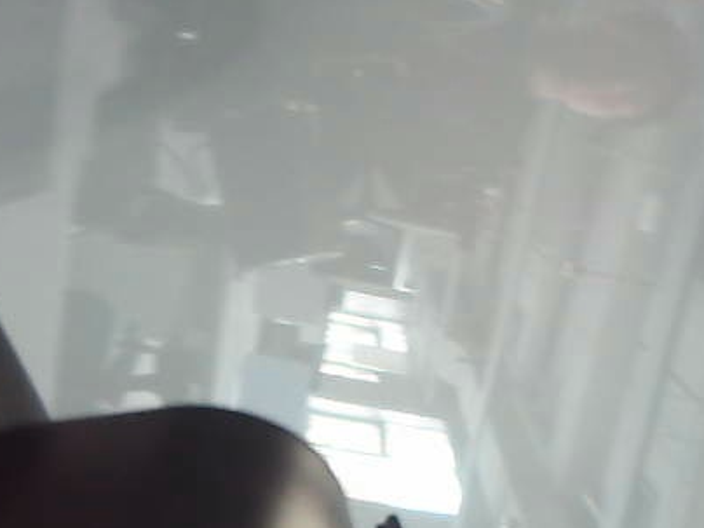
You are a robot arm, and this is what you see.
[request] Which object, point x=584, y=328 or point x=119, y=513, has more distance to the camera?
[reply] Point x=584, y=328
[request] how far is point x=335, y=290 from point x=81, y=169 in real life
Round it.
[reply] 5 inches
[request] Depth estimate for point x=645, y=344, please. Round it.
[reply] 15 inches
